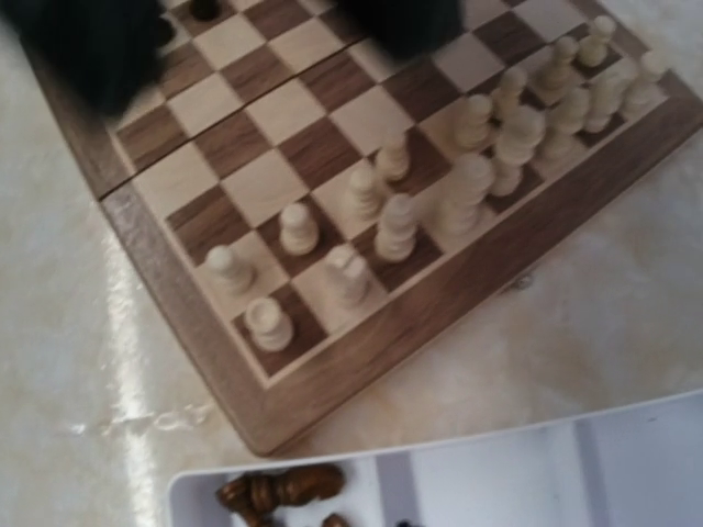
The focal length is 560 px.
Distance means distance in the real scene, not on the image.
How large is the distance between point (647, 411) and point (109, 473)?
25.1cm

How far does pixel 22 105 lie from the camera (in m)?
0.306

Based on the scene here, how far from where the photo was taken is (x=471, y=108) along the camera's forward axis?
23.7cm

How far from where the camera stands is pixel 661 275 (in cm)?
26.2

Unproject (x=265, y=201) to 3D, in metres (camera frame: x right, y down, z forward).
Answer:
(-0.036, -0.028, 0.250)

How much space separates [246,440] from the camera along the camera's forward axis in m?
0.218

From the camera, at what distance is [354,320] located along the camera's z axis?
0.233m

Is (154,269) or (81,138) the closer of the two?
(154,269)

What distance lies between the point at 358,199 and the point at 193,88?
0.361ft

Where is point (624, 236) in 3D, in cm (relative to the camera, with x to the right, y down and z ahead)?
(14.2, -1.4, 26.9)

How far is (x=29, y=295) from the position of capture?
0.265m

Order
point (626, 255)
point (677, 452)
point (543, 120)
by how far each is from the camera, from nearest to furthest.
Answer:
point (543, 120)
point (677, 452)
point (626, 255)

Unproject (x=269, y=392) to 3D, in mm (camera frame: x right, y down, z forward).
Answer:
(-31, 52, 223)

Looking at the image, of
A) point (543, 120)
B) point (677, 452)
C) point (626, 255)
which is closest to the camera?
point (543, 120)

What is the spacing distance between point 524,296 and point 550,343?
2.5cm

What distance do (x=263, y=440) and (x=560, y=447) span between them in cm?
13.1

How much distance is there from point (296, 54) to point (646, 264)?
0.209 metres

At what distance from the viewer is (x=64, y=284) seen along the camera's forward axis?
0.267 meters

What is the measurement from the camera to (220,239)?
0.804 ft

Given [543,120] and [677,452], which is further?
[677,452]

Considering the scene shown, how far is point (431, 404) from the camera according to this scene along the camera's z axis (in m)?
0.244

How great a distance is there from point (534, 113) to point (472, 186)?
0.037 m
